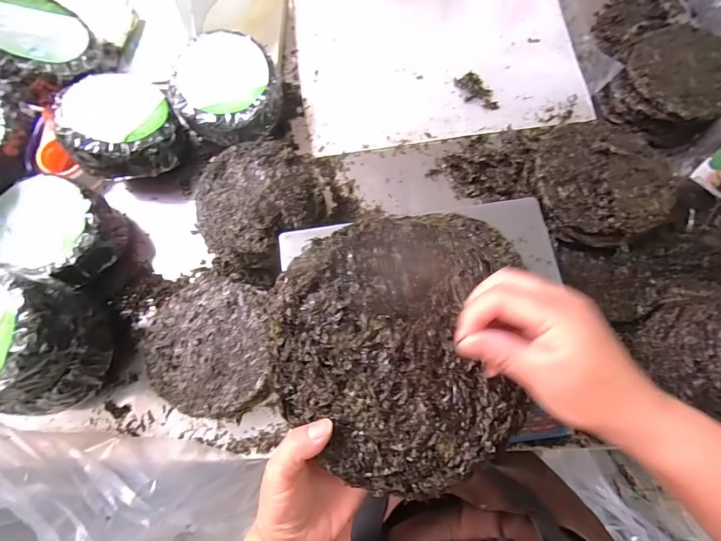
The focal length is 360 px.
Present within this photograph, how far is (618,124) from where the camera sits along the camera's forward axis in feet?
2.230

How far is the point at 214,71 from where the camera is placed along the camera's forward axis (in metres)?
0.644

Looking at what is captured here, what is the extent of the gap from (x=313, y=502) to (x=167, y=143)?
0.626 m

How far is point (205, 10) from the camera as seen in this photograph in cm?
65.2

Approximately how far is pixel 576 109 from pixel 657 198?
0.771ft

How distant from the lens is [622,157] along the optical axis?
0.592 meters

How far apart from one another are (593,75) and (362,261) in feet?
2.367

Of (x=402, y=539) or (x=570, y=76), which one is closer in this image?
(x=402, y=539)

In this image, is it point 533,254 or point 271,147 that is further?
point 271,147

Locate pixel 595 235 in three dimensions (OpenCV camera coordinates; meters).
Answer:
(0.388, -0.059, 0.600)

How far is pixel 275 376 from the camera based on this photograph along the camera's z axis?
260 mm

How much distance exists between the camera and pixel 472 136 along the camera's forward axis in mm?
700

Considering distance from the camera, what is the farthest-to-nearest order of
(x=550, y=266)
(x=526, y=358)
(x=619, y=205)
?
(x=619, y=205) > (x=550, y=266) > (x=526, y=358)

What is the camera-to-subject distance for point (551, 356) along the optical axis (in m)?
0.211

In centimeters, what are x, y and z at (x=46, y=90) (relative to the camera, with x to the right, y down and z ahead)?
(-54.6, -31.3, 63.0)

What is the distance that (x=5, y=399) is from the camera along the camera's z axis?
18.02 inches

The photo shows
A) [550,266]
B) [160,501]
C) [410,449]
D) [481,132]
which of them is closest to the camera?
[410,449]

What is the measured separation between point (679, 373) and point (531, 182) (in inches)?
13.69

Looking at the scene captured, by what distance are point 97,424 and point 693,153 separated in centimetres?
112.5

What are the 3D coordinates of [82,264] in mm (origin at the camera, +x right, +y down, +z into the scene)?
(-458, -10, 597)

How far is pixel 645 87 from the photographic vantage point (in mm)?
633

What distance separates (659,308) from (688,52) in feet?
1.507
